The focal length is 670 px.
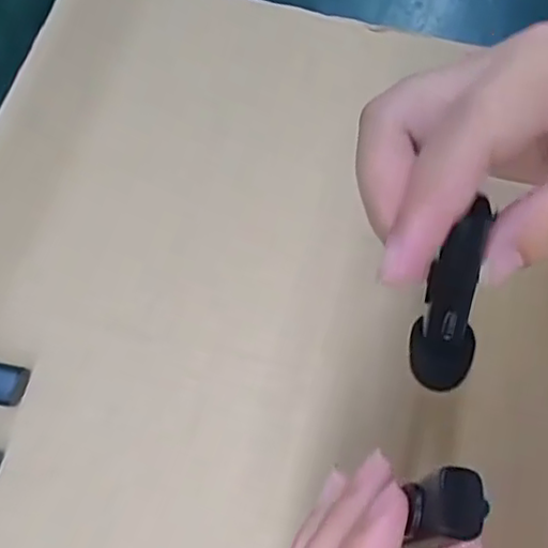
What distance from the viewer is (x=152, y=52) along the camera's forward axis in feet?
1.15

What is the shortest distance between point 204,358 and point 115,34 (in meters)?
0.17

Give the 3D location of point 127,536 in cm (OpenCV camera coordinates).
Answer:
(-5.4, 10.0, 30.6)

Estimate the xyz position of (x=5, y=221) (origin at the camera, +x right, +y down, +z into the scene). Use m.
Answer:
(-0.118, -0.027, 0.333)

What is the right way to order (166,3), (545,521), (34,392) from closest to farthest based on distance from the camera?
1. (545,521)
2. (34,392)
3. (166,3)

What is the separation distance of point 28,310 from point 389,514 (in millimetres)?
206

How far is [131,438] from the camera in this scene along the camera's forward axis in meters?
0.32

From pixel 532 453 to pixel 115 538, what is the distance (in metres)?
0.17

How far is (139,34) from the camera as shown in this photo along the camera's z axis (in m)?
0.35

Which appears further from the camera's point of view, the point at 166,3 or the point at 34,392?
the point at 166,3

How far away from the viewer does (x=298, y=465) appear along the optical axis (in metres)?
0.31

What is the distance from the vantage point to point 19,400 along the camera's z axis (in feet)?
1.04

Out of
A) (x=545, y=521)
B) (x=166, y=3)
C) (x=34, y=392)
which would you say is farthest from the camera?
(x=166, y=3)

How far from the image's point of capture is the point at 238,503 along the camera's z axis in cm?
30.6

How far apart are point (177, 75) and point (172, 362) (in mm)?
142

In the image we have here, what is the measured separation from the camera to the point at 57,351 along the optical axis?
0.33 meters

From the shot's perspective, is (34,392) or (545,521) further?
(34,392)

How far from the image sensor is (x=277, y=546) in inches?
11.89

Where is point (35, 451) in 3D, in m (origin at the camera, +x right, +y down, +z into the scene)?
(-0.093, 0.068, 0.316)

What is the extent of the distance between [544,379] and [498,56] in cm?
17.4

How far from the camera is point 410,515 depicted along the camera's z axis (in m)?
0.18

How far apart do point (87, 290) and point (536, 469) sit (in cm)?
21.4
